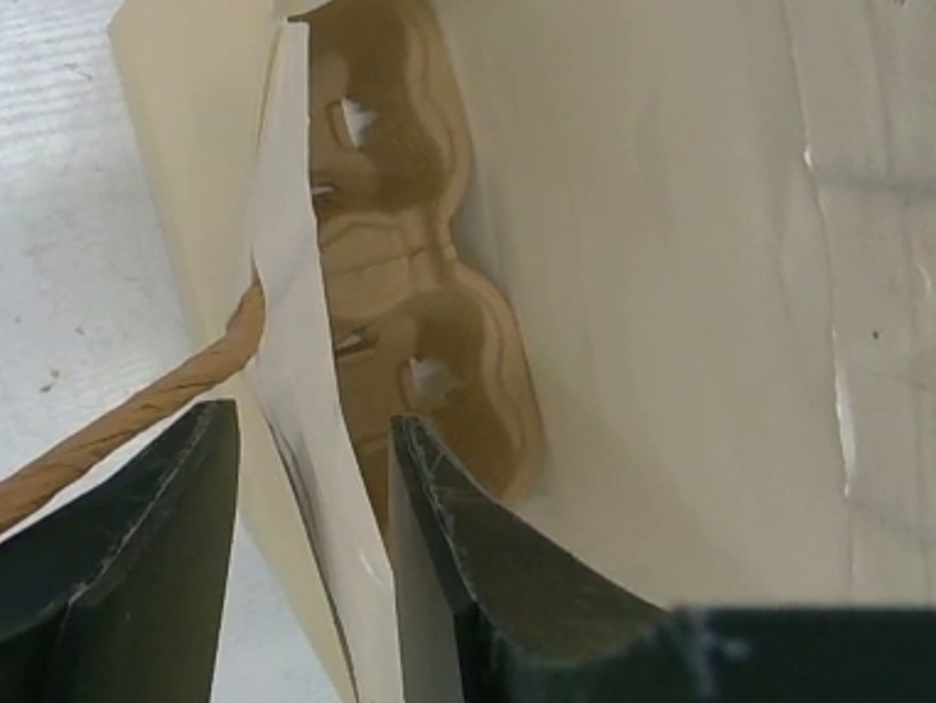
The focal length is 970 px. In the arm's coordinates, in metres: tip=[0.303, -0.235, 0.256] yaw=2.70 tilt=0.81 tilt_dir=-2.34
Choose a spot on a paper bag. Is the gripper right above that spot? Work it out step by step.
Paper bag: at (752, 23)
Spot straight below the gripper: (142, 282)
Offset right in the picture ≈ 0.112 m
Offset up in the picture ≈ 0.073 m
Picture right, in the arm's axes = (cos(yaw), sin(yaw)) = (cos(2.70), sin(2.70)) = (-0.904, 0.427)
Picture up, in the arm's axes = (-sin(yaw), cos(yaw)) = (-0.427, -0.904)
Move = offset right · picture right + offset up · picture up = 0.112 · (-0.904, 0.427) + 0.073 · (-0.427, -0.904) = (-0.132, -0.018) m
New position = tip + move = (0.303, -0.235) + (-0.132, -0.018) = (0.171, -0.253) m
Length of the move = √((-0.132)² + (-0.018)²) = 0.133 m
Lined up (within 0.02 m)? 0.133 ≥ 0.02, so no
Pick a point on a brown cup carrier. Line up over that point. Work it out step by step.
Brown cup carrier: at (426, 333)
Spot straight below the gripper: (142, 282)
Offset right in the picture ≈ 0.100 m
Offset up in the picture ≈ -0.018 m
Picture right, in the arm's axes = (cos(yaw), sin(yaw)) = (cos(2.70), sin(2.70)) = (-0.904, 0.427)
Picture up, in the arm's axes = (-sin(yaw), cos(yaw)) = (-0.427, -0.904)
Move = offset right · picture right + offset up · picture up = 0.100 · (-0.904, 0.427) + (-0.018) · (-0.427, -0.904) = (-0.083, 0.059) m
New position = tip + move = (0.303, -0.235) + (-0.083, 0.059) = (0.220, -0.176) m
Length of the move = √((-0.083)² + 0.059²) = 0.102 m
Already lined up (within 0.02 m)? 0.102 ≥ 0.02, so no
